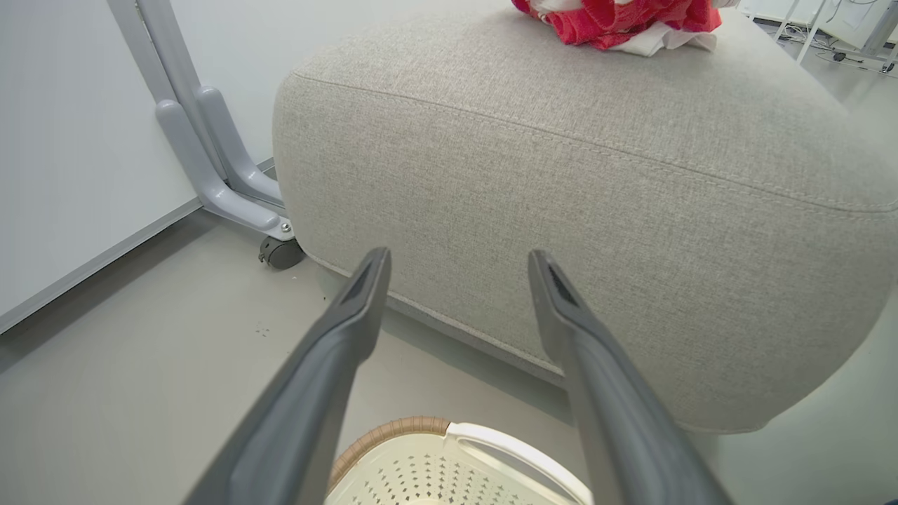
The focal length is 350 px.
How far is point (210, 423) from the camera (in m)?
0.389
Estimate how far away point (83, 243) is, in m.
0.448
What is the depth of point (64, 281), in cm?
43.8
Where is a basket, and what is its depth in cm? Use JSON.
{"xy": [425, 460], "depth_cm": 27.9}
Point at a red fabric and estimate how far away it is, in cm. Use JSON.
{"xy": [600, 25], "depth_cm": 27.4}
